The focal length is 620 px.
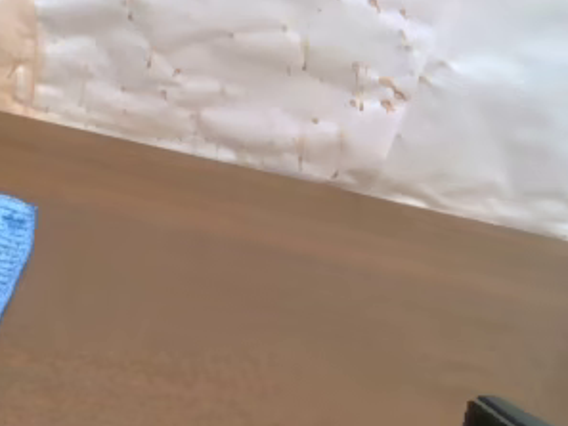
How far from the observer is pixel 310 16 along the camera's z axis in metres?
0.580

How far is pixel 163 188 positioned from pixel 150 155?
0.202 ft

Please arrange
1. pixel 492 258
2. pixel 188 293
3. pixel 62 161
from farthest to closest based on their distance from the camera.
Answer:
1. pixel 492 258
2. pixel 62 161
3. pixel 188 293

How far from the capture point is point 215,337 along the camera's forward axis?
386mm

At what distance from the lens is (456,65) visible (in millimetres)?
632

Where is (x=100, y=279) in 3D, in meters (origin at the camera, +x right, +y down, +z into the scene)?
(-0.119, 0.044, 0.391)

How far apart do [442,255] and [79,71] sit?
1.226 ft

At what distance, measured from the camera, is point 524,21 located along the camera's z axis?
2.062ft

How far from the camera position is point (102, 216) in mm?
454

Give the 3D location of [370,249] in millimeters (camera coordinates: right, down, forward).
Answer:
(70, 31, 565)

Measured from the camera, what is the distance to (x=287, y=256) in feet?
1.654

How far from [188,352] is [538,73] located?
1.524ft

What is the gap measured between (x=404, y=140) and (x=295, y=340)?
0.307m

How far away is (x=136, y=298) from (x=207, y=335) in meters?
0.050

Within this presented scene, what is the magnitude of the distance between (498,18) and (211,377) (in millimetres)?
445

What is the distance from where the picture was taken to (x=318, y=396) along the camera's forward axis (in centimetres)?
37.8

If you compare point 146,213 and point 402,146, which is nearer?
point 146,213

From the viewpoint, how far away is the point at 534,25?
63.2 centimetres

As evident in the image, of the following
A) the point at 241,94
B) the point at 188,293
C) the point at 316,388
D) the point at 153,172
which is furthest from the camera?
the point at 241,94

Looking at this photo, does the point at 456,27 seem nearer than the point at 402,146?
Yes

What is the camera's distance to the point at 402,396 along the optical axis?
1.336ft

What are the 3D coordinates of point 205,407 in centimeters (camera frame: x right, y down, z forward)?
(-4.3, 10.5, 33.4)

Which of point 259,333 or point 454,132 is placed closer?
point 259,333
